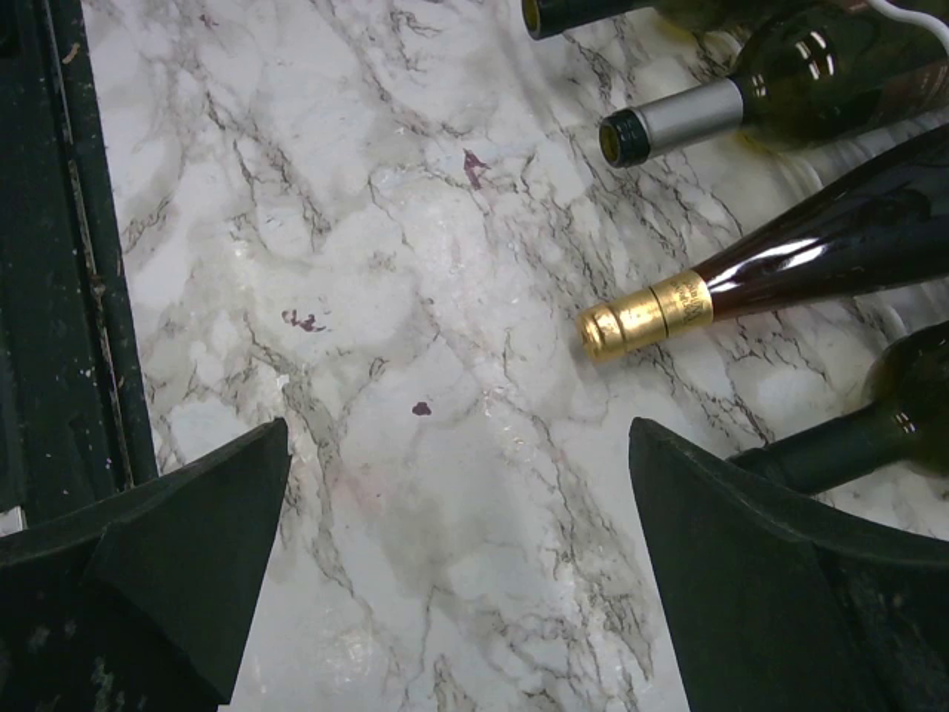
- In a mirror-image copy of this picture, where would the gold cap at [650, 315] be relative to the olive-green wine bottle at [905, 422]: right or left?
- right
- Which of the olive-green wine bottle at [905, 422] or the gold cap at [650, 315] survives longer if the picture is cropped upward from its bottom?
- the gold cap
- If this photo were flipped left-to-right, on which side would the olive-green wine bottle at [905, 422] appear, left or right?
- left
- Taking image rows numbered from the top, is the row of the olive-green wine bottle at [905, 422] minus the row of the gold cap at [650, 315] negative or positive?
- positive
